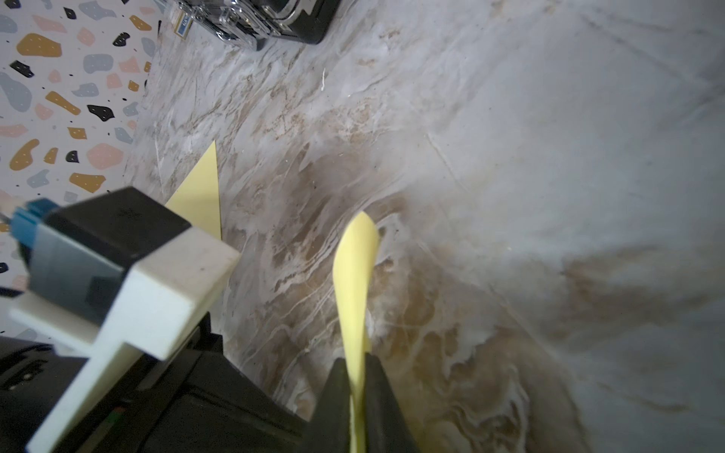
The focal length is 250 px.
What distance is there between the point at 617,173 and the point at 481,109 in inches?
2.21

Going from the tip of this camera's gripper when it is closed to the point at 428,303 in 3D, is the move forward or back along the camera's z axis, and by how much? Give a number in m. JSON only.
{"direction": "forward", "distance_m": 0.023}

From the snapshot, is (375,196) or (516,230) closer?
(516,230)

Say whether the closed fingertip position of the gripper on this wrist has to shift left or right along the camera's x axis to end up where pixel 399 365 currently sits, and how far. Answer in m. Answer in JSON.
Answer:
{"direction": "right", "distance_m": 0.019}

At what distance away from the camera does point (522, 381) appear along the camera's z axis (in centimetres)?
9.3

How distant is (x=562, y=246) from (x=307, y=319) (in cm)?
13.6

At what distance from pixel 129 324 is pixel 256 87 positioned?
24.5cm

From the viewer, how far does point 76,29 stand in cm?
54.6

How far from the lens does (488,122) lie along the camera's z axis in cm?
11.6

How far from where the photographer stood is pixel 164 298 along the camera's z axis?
7.1 centimetres

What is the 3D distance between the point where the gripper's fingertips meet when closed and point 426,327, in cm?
3.8

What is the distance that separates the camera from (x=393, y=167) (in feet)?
0.467

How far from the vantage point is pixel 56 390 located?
3.07 inches

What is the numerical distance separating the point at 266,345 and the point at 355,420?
0.126 m

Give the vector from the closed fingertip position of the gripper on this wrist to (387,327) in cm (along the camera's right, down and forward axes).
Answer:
(1.5, -0.2, 3.3)

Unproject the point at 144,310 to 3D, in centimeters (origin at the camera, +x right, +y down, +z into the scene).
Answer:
(-6.0, 2.3, 7.2)

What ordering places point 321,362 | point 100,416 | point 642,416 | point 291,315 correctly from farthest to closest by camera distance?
point 291,315 → point 321,362 → point 100,416 → point 642,416

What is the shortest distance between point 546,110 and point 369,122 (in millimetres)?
90

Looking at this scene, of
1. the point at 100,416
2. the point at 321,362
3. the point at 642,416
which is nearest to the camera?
the point at 642,416

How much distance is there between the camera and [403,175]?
138mm

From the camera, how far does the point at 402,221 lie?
134mm

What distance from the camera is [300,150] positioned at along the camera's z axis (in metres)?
0.196

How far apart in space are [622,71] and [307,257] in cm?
16.8

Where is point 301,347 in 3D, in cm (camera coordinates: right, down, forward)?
(-3.6, 7.2, 16.1)

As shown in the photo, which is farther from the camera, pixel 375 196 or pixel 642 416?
pixel 375 196

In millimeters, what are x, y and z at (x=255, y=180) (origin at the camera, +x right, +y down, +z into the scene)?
(-92, -37, 228)

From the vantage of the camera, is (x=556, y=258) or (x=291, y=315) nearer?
(x=556, y=258)
